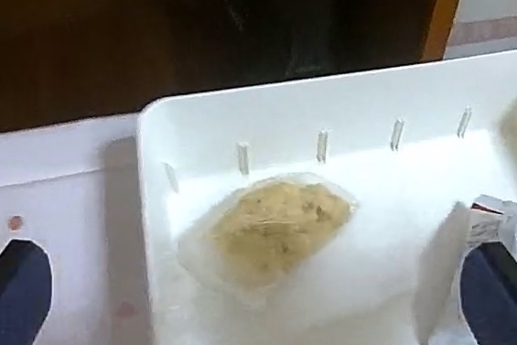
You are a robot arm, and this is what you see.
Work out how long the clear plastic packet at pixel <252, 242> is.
Approximately 10.4 cm.
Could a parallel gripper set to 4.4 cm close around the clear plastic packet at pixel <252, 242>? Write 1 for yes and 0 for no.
0
